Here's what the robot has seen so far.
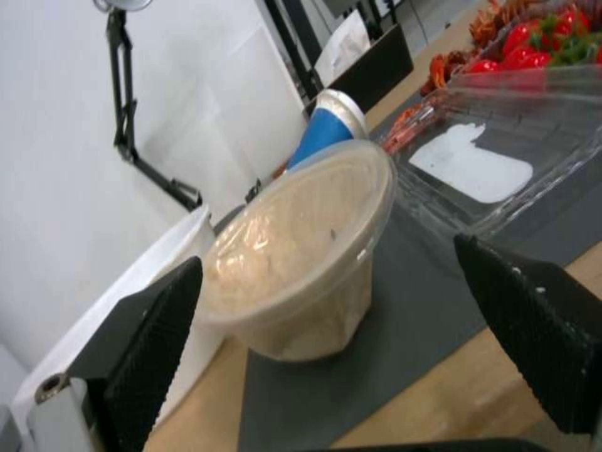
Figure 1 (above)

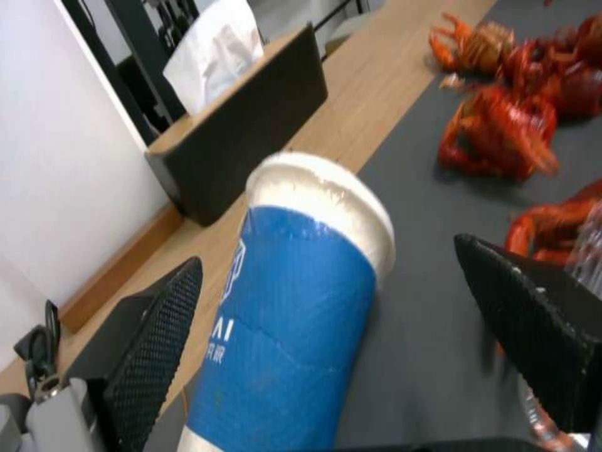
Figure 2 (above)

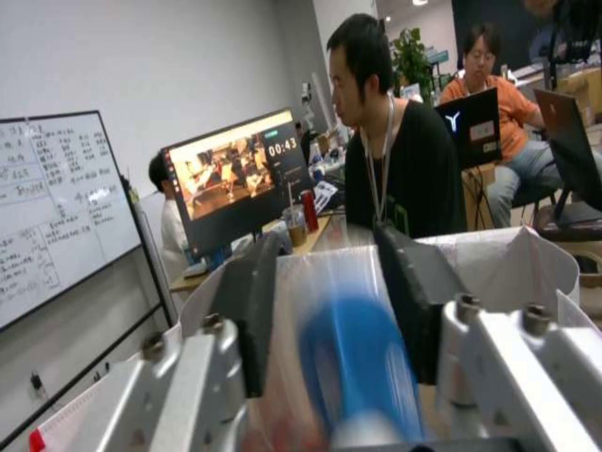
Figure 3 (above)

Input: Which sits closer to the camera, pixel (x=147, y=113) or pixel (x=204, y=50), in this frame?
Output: pixel (x=147, y=113)
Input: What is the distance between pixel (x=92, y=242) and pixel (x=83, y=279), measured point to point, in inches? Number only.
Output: 8.7
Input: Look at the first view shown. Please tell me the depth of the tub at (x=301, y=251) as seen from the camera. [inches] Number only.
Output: 10.8
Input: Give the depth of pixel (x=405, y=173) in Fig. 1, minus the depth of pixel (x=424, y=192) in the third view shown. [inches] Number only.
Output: -30.5
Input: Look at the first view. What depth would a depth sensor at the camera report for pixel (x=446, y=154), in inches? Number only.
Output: 10.1
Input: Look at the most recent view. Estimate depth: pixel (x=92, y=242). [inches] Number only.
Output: 91.0
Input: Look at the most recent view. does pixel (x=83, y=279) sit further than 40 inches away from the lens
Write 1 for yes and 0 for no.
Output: 1
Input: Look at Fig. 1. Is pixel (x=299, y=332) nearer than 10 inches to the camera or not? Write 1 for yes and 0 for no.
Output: 1
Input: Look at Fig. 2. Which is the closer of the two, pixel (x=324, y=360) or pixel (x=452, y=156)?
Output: pixel (x=324, y=360)
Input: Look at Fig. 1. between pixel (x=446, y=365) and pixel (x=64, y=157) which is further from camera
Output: pixel (x=64, y=157)
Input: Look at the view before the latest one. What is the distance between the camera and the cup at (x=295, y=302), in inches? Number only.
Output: 5.6
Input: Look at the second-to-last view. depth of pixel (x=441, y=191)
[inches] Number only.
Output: 10.5
